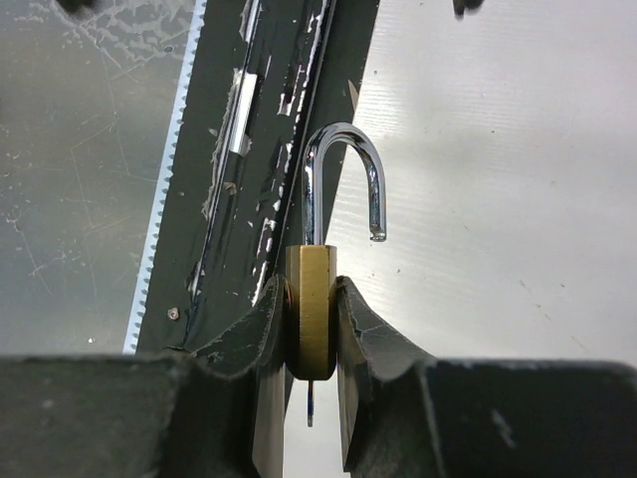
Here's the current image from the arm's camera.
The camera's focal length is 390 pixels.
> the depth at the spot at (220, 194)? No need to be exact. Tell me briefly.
Somewhere near 34 centimetres.
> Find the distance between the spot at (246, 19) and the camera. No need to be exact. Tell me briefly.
Estimated at 34 centimetres.
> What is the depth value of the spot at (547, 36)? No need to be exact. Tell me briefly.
It's roughly 27 centimetres from the lens.
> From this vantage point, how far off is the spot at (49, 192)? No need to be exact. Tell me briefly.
41 centimetres.
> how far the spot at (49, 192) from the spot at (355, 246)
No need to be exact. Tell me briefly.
33 centimetres or so.
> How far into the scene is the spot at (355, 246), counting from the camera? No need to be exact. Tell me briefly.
Depth: 31 centimetres.
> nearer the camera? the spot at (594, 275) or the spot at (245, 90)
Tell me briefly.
That's the spot at (594, 275).
